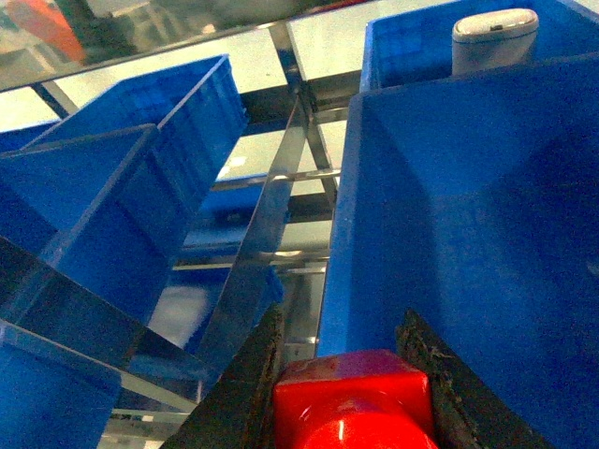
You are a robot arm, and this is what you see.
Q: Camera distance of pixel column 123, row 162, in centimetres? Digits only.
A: 50
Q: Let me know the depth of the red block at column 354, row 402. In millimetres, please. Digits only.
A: 73
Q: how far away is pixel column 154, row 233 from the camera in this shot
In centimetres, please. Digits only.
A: 53
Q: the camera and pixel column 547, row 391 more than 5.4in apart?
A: yep
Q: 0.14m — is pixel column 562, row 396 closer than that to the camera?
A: nope
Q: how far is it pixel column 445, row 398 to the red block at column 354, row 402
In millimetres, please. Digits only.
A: 17
